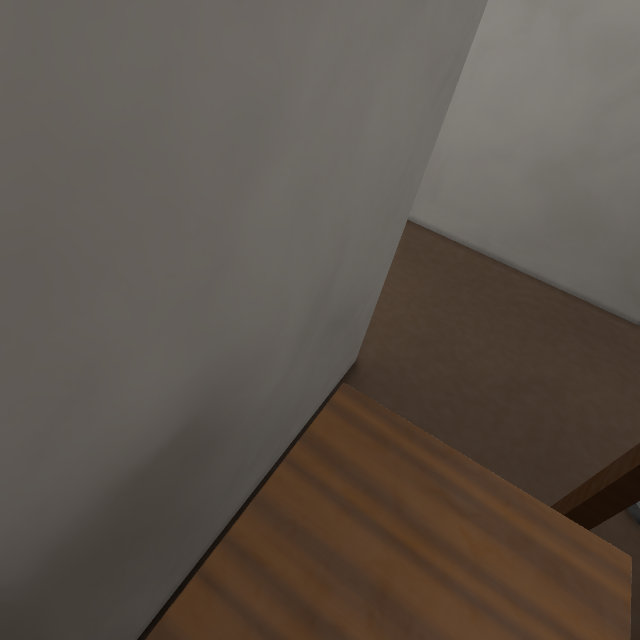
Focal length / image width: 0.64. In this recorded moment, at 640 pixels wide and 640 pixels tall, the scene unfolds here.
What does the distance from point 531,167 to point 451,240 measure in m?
0.57

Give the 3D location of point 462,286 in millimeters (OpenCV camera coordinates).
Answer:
(748, -176, 2193)

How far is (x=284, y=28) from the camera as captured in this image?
0.39 m

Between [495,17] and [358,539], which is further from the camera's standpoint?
[495,17]

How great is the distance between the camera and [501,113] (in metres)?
2.04

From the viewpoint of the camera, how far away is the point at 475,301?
2.12 metres

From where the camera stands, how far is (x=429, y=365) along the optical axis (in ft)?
5.72

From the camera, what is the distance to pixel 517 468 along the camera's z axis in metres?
1.46

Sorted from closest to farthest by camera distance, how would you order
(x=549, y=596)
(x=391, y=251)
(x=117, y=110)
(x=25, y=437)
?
1. (x=117, y=110)
2. (x=25, y=437)
3. (x=549, y=596)
4. (x=391, y=251)

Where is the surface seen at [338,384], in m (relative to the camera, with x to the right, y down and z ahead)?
(0.070, 0.245, 1.586)

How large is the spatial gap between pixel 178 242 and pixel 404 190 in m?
0.77

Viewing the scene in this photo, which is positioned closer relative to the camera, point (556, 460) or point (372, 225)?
point (372, 225)

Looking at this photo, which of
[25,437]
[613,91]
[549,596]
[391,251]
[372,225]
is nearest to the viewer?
[25,437]

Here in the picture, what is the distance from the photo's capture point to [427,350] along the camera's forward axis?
5.919ft

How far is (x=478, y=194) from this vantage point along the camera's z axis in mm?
2300

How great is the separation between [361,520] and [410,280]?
1786 mm

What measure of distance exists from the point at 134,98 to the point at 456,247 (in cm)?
238.2

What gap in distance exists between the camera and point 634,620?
3.862 feet

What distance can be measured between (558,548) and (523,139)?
81.69 inches

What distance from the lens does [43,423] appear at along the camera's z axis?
37.3cm

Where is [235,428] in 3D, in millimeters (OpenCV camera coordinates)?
(-167, 215, 827)

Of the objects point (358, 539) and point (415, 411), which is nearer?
point (358, 539)

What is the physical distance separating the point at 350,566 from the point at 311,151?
491 mm
